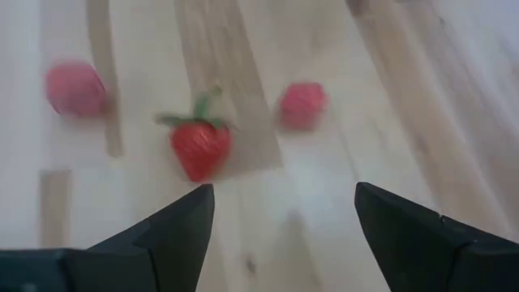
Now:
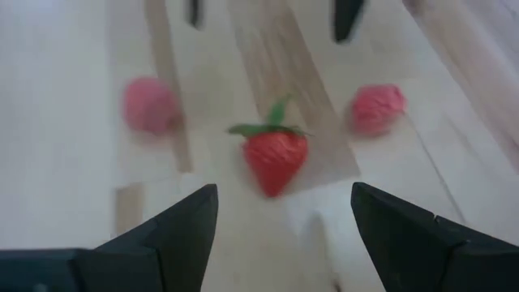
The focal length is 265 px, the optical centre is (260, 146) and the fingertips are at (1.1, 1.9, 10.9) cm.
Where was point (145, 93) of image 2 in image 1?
[69, 78]
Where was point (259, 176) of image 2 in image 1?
[184, 164]
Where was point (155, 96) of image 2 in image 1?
[80, 81]
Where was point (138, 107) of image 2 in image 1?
[62, 91]
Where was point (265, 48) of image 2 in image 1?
[207, 37]
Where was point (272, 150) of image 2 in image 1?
[193, 141]
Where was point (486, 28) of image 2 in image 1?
[416, 33]
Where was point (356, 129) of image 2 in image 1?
[284, 122]
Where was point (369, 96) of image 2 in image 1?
[294, 94]
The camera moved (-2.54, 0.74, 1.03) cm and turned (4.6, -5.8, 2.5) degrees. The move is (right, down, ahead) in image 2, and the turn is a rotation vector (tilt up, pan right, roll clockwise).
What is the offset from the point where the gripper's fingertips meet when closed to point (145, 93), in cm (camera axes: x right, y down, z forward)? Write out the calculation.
In image 1: (69, 78)
Lens distortion: small
Corrected for the turn = (69, 78) rotated by (-4.6, 5.8, -2.5) degrees = (108, 111)
Shift in x = 108 - 145 = -37 px
Pixels from centre = 108 - 260 = -152 px
Depth = (focal length × move right - pixels from centre × move ahead) / shift = (265 × (-2.54) - (-152) × 1.03) / (-37) = (-673.1 - (-156.56)) / (-37) = -516.54 / (-37) = 14.0 cm
Right of the camera = (x - centre x) × depth / focal length = (145 - 260) × 14.0 / 265 = -6.1 cm
Down from the camera = (y - centre y) × depth / focal length = (93 - 146) × 14.0 / 265 = -2.8 cm
Offset = (right, down, depth) - fingertips = (-6.1, -2.8, 14.0) - (1.1, 1.9, 10.9) = (-7.2, -4.7, 3.1) cm
Between the fingers? no
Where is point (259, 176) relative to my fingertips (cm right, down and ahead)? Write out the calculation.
In image 1: (184, 164)
Lens distortion: small
Corrected for the turn = (184, 164) rotated by (-4.6, 5.8, -2.5) degrees = (213, 188)
Shift in x = 213 - 259 = -46 px
Pixels from centre = 213 - 260 = -47 px
Depth = (focal length × move right - pixels from centre × move ahead) / shift = (265 × (-2.54) - (-47) × 1.03) / (-46) = (-673.1 - (-48.41)) / (-46) = -624.69 / (-46) = 13.6 cm
Right of the camera = (x - centre x) × depth / focal length = (259 - 260) × 13.6 / 265 = -0.1 cm
Down from the camera = (y - centre y) × depth / focal length = (176 - 146) × 13.6 / 265 = 1.5 cm
Offset = (right, down, depth) - fingertips = (-0.1, 1.5, 13.6) - (1.1, 1.9, 10.9) = (-1.2, -0.4, 2.7) cm
Between the fingers? no
